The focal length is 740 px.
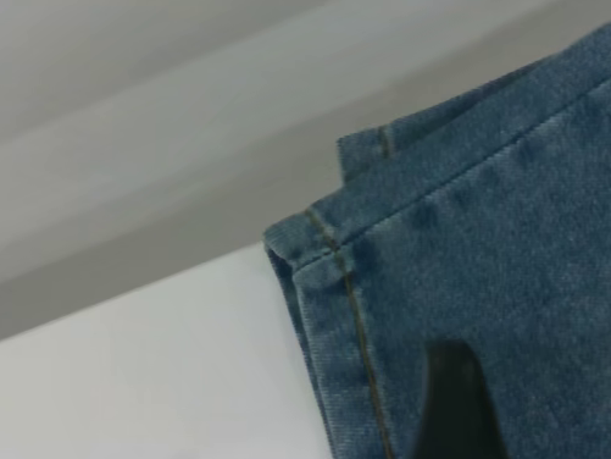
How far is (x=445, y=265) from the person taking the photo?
0.226 metres

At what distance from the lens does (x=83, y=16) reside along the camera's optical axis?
24.2cm

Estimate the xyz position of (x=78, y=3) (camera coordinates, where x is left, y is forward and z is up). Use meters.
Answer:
(0.071, 0.239, 0.071)

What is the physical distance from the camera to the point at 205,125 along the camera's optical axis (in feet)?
0.942

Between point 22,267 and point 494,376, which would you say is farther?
point 22,267

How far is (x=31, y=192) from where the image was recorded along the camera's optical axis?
0.298 metres

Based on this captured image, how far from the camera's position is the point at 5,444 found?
0.257 metres

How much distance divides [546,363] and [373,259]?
0.059 m

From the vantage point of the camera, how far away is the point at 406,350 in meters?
0.224

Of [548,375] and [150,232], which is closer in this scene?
[548,375]

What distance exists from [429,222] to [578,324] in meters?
0.052

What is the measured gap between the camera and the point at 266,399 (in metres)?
0.242

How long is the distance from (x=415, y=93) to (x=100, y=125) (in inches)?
4.60

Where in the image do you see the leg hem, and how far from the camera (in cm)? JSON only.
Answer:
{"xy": [349, 281], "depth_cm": 23.2}

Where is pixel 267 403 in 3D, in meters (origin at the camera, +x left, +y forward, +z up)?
(0.012, 0.242, -0.056)

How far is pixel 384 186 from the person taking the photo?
0.234 m
